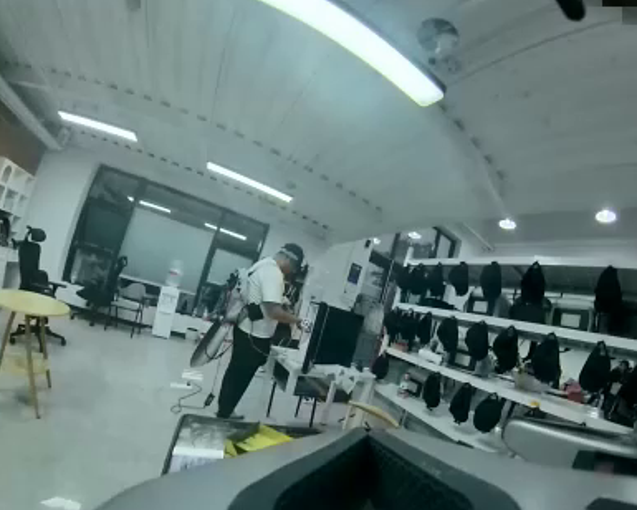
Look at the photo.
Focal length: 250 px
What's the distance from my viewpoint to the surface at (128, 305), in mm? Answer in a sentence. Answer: The surface at (128, 305) sits 3759 mm from the camera.
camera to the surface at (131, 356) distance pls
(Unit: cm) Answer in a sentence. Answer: The estimated depth of the surface at (131, 356) from the camera is 260.7 cm.
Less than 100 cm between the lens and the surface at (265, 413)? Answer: No
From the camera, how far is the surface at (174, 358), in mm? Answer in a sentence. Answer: Along the camera's viewing axis, the surface at (174, 358) is 3040 mm out.
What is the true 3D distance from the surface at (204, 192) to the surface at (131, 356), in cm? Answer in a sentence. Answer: distance from the surface at (204, 192) to the surface at (131, 356) is roughly 311.9 cm
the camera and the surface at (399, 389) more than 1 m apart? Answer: Yes
